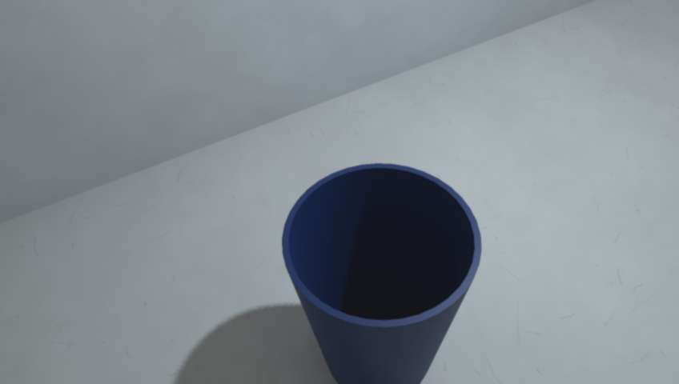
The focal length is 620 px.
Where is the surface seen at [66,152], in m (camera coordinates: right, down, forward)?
(-0.185, -0.027, 0.418)

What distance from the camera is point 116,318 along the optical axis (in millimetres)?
382

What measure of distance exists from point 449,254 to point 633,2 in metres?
0.399

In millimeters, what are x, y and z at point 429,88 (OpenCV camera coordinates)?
(74, -85, 506)

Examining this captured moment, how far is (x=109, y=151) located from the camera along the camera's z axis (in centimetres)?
43.4

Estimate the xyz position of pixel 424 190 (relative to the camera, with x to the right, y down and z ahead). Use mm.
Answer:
(41, -1, 301)

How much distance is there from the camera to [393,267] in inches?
13.79

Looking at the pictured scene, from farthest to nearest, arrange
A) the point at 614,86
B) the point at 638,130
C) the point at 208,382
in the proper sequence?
the point at 614,86, the point at 638,130, the point at 208,382

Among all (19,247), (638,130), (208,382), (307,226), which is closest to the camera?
(307,226)

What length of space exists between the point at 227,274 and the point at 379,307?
10.1cm

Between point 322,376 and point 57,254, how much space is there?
199mm

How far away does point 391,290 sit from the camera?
1.198ft

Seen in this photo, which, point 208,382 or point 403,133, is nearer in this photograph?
point 208,382

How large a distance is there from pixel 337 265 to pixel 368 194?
0.163 ft

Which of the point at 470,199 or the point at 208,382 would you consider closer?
the point at 208,382

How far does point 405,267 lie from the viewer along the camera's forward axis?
0.346 meters

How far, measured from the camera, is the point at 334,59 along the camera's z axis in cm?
47.4

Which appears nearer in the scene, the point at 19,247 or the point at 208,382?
the point at 208,382

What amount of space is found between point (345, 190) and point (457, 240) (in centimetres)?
6.0

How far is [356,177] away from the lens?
11.92 inches

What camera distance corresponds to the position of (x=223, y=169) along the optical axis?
0.458m

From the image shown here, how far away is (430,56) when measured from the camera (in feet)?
1.713

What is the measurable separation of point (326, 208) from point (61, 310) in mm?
197
